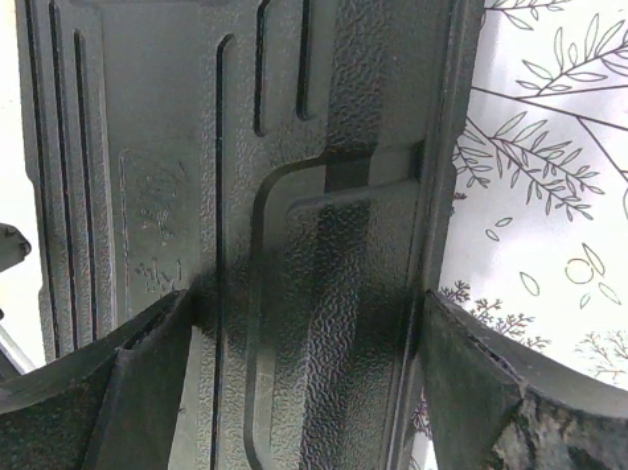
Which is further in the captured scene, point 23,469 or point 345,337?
point 345,337

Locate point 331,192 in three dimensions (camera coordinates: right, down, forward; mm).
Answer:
(4, -9, 109)

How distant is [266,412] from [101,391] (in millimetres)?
58

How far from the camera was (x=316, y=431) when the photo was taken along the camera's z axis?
0.125m

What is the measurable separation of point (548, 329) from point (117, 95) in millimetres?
141

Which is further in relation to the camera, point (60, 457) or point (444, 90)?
point (444, 90)

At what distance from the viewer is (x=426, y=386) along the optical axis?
13.3cm

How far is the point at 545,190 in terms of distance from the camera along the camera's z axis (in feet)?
0.471

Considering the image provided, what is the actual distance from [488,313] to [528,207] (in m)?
0.035

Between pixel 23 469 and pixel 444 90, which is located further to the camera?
pixel 444 90

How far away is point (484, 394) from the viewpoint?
0.089 m

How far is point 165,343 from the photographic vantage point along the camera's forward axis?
0.378 ft

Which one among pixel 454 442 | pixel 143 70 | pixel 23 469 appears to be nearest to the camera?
pixel 23 469

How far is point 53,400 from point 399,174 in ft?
0.267

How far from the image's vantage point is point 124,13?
13.5cm

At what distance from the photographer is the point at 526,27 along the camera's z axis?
0.137 m

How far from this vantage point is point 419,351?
0.142 m

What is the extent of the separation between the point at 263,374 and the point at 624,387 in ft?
0.327

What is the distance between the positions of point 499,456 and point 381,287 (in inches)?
1.85

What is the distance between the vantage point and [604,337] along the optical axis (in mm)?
143

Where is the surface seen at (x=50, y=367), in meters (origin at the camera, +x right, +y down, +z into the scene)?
(-0.046, 0.023, 0.089)

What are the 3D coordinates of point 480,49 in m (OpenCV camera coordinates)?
(0.047, -0.052, 0.145)

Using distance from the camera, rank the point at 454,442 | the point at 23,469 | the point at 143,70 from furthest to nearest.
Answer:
the point at 143,70
the point at 454,442
the point at 23,469
